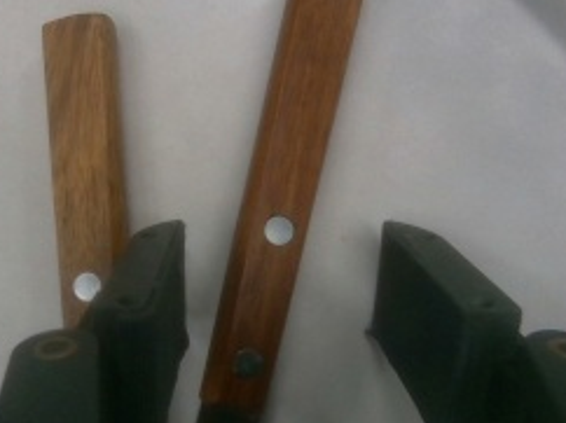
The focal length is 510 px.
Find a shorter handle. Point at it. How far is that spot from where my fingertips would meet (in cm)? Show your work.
Where the fingertips would meet: pixel (275, 254), depth: about 11.2 cm
Shorter handle: pixel (85, 155), depth: about 10.8 cm
Ahead = object depth - fingertip depth = 10.8 - 11.2 = -0.4 cm
Right of the fingertips: about -4.1 cm
Down from the fingertips: about -2.1 cm
Total distance = sqrt(ahead^2 + right^2 + down^2) = sqrt((-0.4)^2 + (-4.1)^2 + (-2.1)^2) = 4.6 cm
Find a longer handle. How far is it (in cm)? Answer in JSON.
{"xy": [284, 190], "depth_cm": 10.4}
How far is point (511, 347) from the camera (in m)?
0.064
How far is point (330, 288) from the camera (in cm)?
11.2
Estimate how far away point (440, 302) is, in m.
0.071
